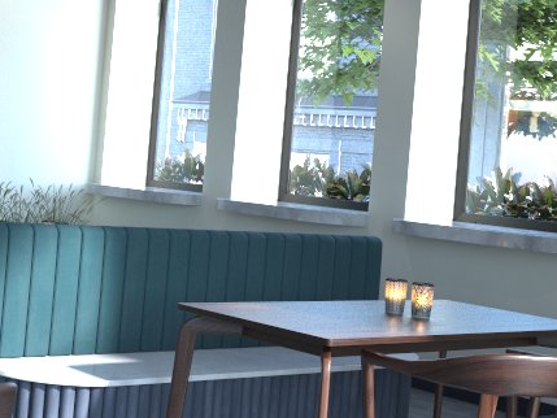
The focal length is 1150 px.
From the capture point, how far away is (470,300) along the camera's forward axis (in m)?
6.87

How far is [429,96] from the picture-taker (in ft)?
24.0

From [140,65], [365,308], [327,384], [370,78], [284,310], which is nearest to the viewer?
[327,384]

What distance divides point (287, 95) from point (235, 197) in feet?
2.95

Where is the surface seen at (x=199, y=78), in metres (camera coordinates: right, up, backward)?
(-0.65, 1.07, -9.43)

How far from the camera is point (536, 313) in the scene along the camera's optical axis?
6568mm

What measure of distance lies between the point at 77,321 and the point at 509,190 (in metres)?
3.65

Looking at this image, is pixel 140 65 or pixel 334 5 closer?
pixel 334 5

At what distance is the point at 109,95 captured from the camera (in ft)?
31.2

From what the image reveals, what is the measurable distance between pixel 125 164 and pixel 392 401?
5.02 meters

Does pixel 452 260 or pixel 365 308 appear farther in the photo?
pixel 452 260

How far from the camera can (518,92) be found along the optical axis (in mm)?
7277

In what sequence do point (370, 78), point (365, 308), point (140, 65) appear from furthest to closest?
point (140, 65) > point (370, 78) > point (365, 308)

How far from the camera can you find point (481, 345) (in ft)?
13.7

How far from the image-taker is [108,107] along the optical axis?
950 cm

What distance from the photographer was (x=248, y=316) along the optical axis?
3745 mm

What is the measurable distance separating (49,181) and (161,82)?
4.33ft

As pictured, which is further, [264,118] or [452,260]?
[264,118]

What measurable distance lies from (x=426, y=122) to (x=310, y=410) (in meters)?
2.98

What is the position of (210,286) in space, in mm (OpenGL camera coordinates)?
(-287, -325, -4891)

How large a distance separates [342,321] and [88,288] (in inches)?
43.8

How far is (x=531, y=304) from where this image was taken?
659cm

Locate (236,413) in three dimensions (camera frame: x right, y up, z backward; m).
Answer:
(-0.16, -0.78, -4.49)
